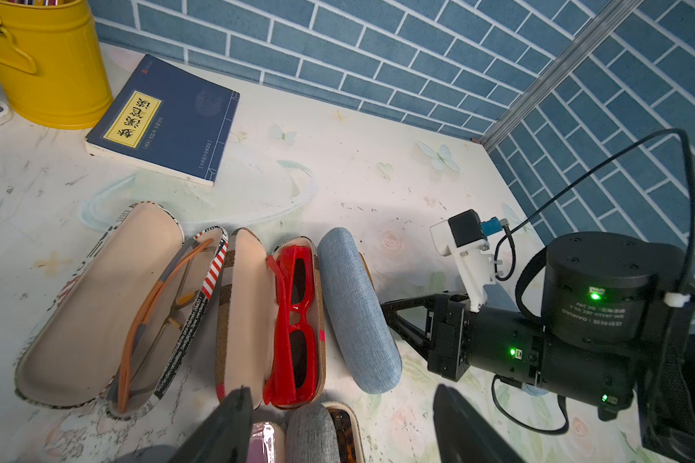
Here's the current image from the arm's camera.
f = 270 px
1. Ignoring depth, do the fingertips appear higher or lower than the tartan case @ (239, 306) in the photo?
lower
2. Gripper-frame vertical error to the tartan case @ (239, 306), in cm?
down 7.2 centimeters
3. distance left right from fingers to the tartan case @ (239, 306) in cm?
left 9.0 centimeters
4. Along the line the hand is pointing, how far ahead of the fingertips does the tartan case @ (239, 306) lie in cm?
12.8 centimeters
